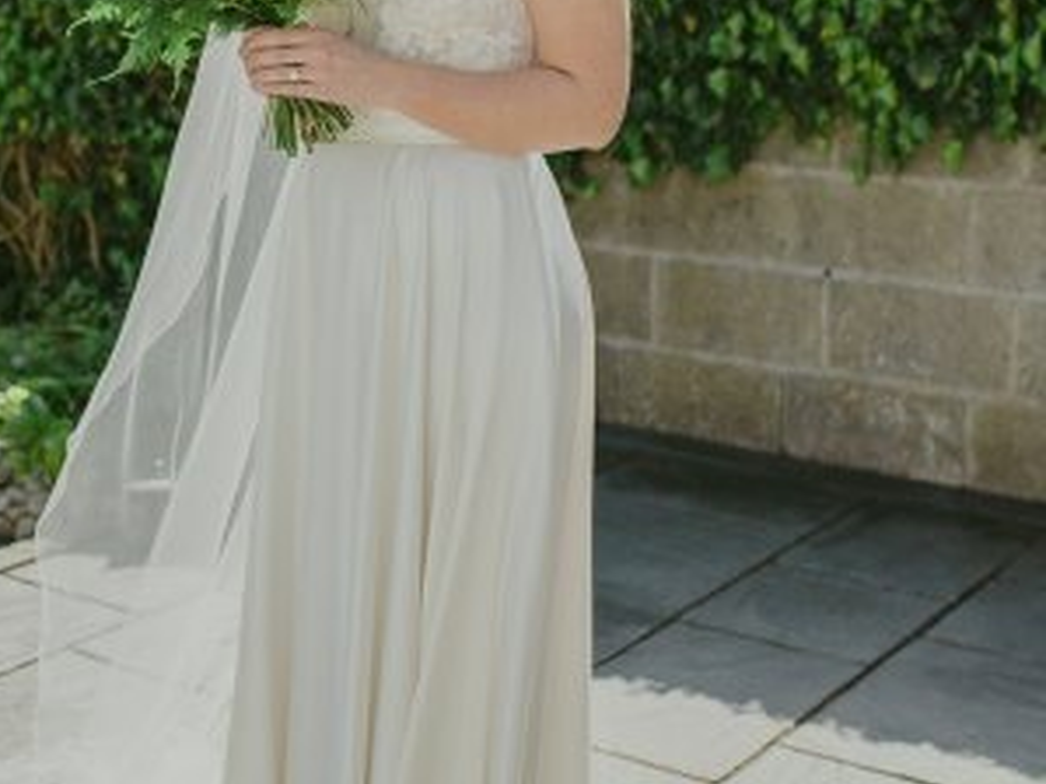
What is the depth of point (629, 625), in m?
4.637
